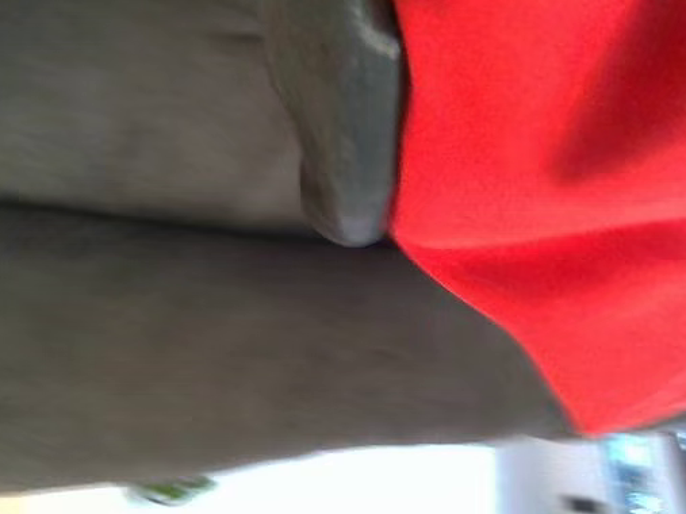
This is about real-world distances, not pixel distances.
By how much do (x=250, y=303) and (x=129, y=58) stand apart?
216 mm

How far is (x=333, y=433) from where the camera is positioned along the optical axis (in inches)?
19.86

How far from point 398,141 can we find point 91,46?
41.8cm

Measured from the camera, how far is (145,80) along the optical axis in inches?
16.43

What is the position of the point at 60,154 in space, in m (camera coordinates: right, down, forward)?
(-0.215, -0.078, 0.409)

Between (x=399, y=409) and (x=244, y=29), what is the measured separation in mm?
378

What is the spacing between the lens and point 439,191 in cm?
6.6

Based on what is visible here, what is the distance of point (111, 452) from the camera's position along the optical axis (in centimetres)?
42.0

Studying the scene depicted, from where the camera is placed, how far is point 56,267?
0.40 meters

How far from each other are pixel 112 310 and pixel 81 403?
0.07 metres

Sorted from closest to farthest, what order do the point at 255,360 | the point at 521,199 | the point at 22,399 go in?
the point at 521,199 → the point at 22,399 → the point at 255,360

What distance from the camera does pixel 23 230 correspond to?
40.5 cm

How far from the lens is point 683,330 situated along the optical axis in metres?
0.09

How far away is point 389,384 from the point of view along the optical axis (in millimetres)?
506

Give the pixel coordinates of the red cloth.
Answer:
[582, 118]

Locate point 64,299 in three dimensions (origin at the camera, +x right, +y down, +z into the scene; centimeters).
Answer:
(-20.4, 3.1, 39.8)

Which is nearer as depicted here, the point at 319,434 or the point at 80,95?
the point at 80,95

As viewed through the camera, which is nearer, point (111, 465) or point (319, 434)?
point (111, 465)
